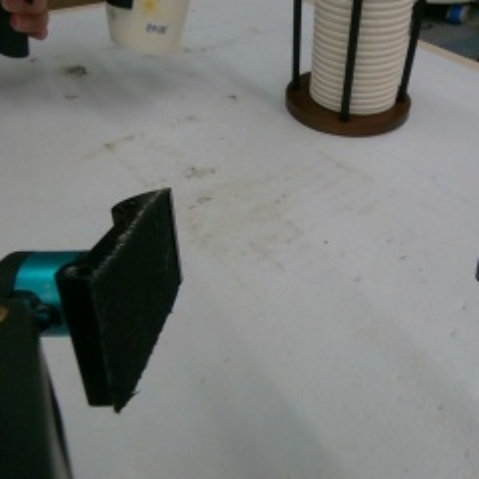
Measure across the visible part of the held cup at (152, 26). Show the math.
Physical span ≈ 5.6 cm
Endpoints: (108, 26), (184, 26)
Span in pixels = 184 − 108 = 76 px
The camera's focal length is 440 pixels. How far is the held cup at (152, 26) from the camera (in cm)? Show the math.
Distance = focal length × physical span ÷ span in pixels = 440 × 5.6 ÷ 76 = 32.4 cm
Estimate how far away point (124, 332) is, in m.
0.078
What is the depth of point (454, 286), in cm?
23.3
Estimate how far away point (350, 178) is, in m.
0.300
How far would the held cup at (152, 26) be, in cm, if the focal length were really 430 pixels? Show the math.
Distance = focal length × physical span ÷ span in pixels = 430 × 5.6 ÷ 76 = 31.7 cm
